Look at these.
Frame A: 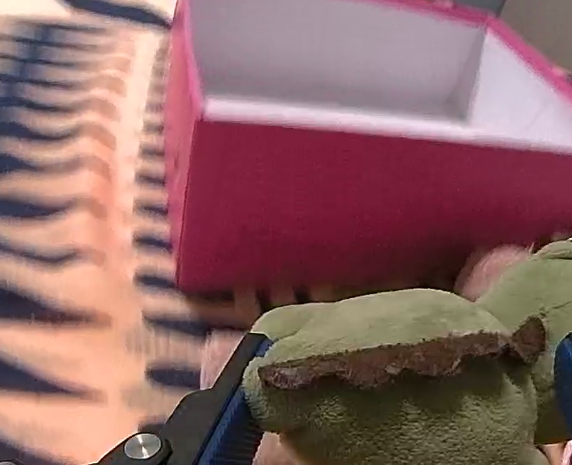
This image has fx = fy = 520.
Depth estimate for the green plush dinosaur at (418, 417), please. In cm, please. Approx. 9.3 cm.
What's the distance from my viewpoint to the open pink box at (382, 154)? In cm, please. Approx. 23.0 cm.
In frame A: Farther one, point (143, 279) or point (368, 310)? Point (143, 279).
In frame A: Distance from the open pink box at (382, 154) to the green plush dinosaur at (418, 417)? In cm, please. Approx. 15.6 cm.
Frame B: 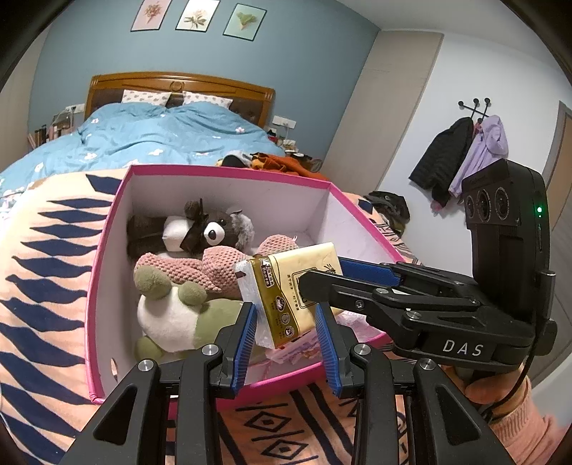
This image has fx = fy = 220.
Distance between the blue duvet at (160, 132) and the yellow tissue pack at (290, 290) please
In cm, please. Approx. 117.5 cm.
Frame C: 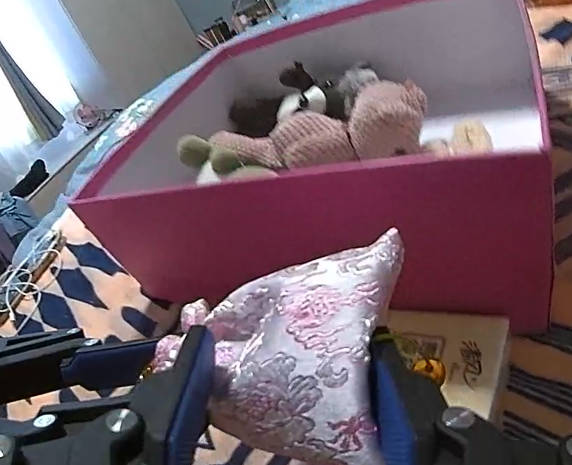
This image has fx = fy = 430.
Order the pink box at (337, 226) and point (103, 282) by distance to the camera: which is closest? The pink box at (337, 226).
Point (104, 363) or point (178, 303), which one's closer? Point (104, 363).
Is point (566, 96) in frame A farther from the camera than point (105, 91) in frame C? No.
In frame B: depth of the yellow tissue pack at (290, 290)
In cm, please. Approx. 12.9 cm.
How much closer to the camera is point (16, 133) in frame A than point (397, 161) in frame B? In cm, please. 124.7 cm.
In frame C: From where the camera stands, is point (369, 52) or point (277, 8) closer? Point (369, 52).
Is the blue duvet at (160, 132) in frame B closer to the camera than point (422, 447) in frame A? No.
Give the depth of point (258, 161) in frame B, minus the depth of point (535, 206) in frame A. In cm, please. 37.9 cm.
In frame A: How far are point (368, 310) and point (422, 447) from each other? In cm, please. Approx. 3.1 cm.
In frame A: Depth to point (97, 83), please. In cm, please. Approx. 39.6 cm.
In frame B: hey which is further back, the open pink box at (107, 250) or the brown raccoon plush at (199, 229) The brown raccoon plush.
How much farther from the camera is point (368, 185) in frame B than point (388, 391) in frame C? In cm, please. 179.0 cm.
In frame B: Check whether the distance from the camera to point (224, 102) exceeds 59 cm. Yes.
